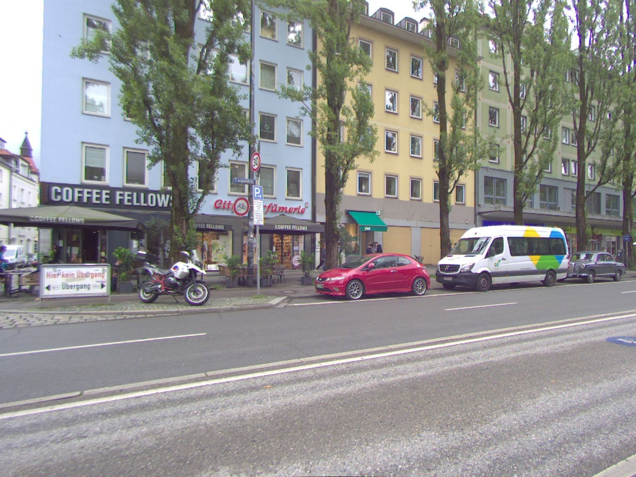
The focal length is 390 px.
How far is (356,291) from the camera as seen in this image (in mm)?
12379

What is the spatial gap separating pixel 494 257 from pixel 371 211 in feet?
37.4

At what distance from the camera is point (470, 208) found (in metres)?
30.4

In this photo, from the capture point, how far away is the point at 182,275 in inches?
422

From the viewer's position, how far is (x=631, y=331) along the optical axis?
6.03 m

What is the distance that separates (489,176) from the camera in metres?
31.7

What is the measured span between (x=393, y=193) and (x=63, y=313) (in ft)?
70.9

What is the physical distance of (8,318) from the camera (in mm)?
8716

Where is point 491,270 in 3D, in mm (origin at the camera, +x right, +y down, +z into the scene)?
(6827, 1224, 14980)

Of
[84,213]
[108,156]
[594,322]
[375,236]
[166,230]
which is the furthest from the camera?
[375,236]

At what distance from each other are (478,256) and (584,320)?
7870 mm

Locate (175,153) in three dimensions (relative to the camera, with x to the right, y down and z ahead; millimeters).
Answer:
(-4844, -2796, 13723)

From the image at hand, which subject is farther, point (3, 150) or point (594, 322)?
point (3, 150)

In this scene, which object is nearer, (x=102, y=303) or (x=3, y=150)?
(x=102, y=303)

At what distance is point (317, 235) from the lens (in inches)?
958

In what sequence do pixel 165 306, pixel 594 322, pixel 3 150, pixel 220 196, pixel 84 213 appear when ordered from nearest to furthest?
pixel 594 322
pixel 165 306
pixel 84 213
pixel 220 196
pixel 3 150

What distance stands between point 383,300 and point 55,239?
58.9 feet

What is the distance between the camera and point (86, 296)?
467 inches

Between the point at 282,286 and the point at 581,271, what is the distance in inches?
576

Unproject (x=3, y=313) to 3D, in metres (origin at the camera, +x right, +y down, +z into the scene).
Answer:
(-7.05, 1.63, 9.26)

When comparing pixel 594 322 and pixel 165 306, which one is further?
pixel 165 306

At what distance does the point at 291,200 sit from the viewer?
2364 centimetres

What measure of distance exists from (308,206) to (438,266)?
10.7 metres
